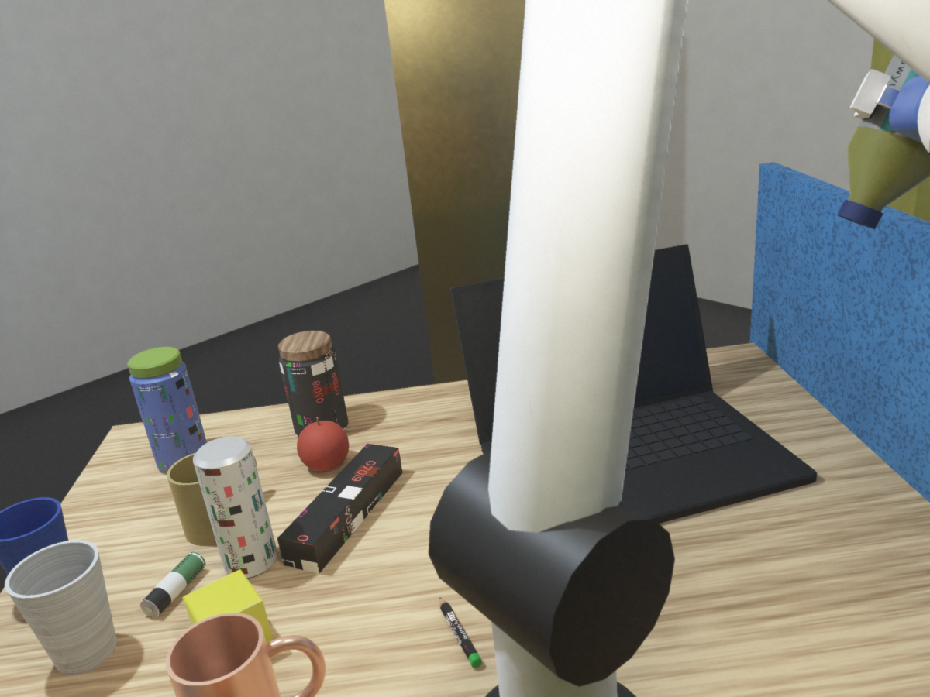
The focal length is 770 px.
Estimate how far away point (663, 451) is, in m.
0.85
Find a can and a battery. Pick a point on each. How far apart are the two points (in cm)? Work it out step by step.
Can: at (235, 506), depth ≈ 71.2 cm
Battery: at (172, 585), depth ≈ 72.4 cm
Offset across the image ≈ 10.0 cm
Depth offset = 72.4 - 71.2 = 1.2 cm
Total distance = √(offset across the image² + depth offset²) = √(10.0² + 1.2²) = 10.1 cm
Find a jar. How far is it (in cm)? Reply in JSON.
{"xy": [167, 405], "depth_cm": 90.2}
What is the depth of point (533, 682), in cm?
44.8
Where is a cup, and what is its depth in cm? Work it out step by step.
Position in the image: (67, 609)
Opposite edges: (39, 550), (108, 656)
Size in pixels = √((108 - 39)² + (656 - 550)²) = 126 px
Actual size ≈ 11.0 cm
Distance = focal length · actual size / size in pixels = 770 · 11.0 / 126 = 67.2 cm
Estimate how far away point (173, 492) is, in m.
0.79
